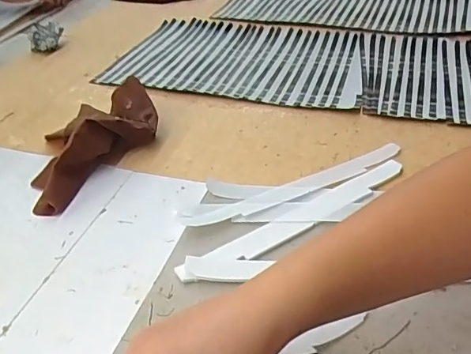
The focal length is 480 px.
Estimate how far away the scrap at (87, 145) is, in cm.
53.7
